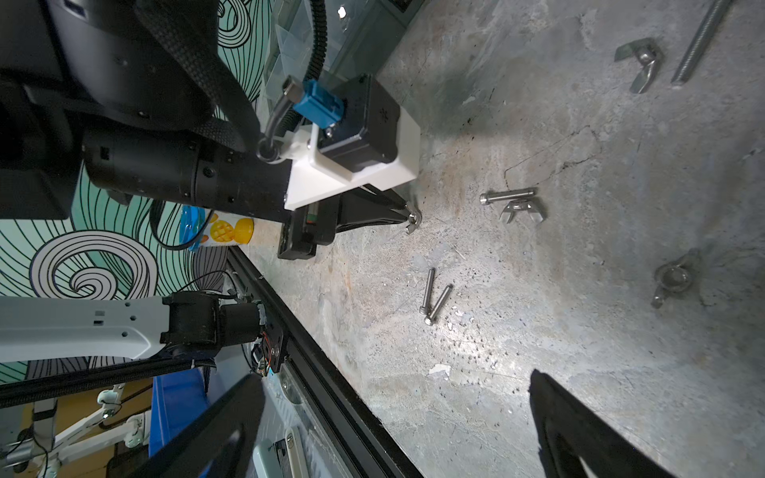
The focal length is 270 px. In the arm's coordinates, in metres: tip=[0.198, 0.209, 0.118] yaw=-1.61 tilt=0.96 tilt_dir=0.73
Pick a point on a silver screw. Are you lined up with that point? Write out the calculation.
Silver screw: pixel (431, 273)
Spot straight below the gripper: (515, 342)
Offset right in the image ~ -0.064 m
Offset up in the image ~ 0.044 m
Image right, in the arm's axes = (cos(yaw), sin(yaw)) = (cos(-1.61), sin(-1.61)) = (-0.039, -0.999)
Image up, in the arm's axes = (-sin(yaw), cos(yaw)) = (0.999, -0.039)
Move = offset right * image right + offset up * image up = -0.064 * (-0.039, -0.999) + 0.044 * (0.999, -0.039) = (0.046, 0.062) m
Target = tip + move = (0.198, 0.209) + (0.046, 0.062) = (0.244, 0.271) m
Length of the move = sqrt(0.046**2 + 0.062**2) = 0.077 m
Lined up (within 0.02 m)? 0.077 >= 0.02, so no
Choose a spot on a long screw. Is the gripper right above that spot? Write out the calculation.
Long screw: pixel (705, 32)
Spot straight below the gripper: (515, 342)
Offset right in the image ~ 0.099 m
Offset up in the image ~ 0.146 m
Image right, in the arm's axes = (cos(yaw), sin(yaw)) = (cos(-1.61), sin(-1.61)) = (-0.039, -0.999)
Image up, in the arm's axes = (-sin(yaw), cos(yaw)) = (0.999, -0.039)
Move = offset right * image right + offset up * image up = 0.099 * (-0.039, -0.999) + 0.146 * (0.999, -0.039) = (0.142, -0.105) m
Target = tip + move = (0.198, 0.209) + (0.142, -0.105) = (0.340, 0.104) m
Length of the move = sqrt(0.142**2 + (-0.105)**2) = 0.177 m
Lined up (within 0.02 m)? 0.177 >= 0.02, so no
